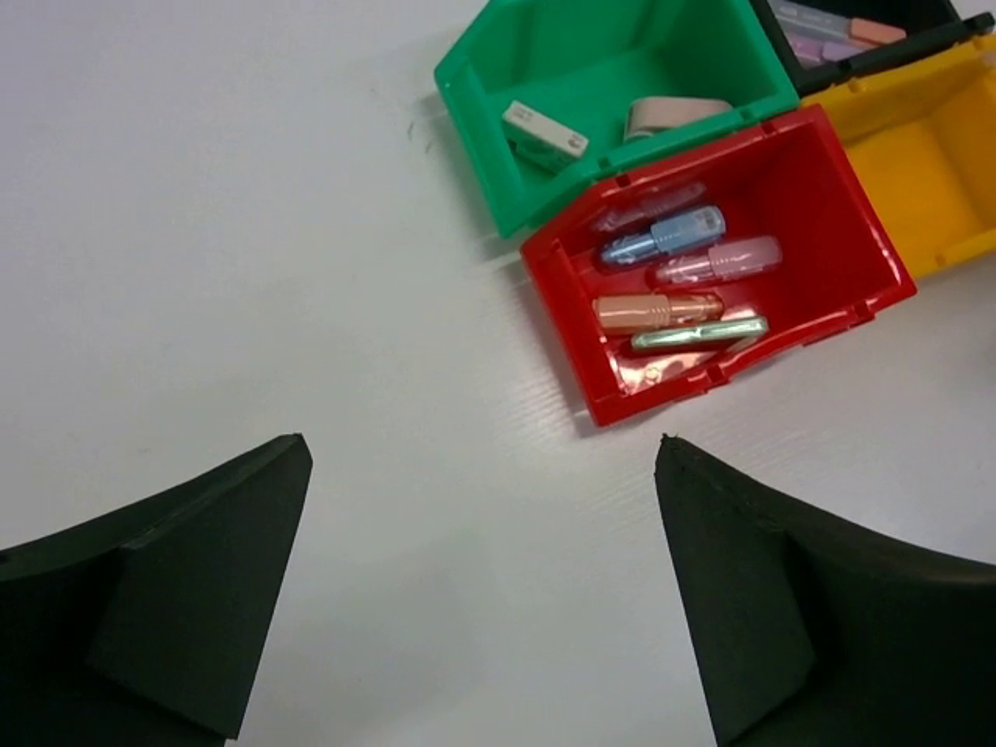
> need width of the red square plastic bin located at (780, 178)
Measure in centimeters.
Around 11.9 centimeters across.
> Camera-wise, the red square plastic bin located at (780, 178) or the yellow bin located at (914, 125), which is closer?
Looks like the red square plastic bin.
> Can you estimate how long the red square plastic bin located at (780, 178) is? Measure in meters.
Roughly 0.182 meters at its longest.
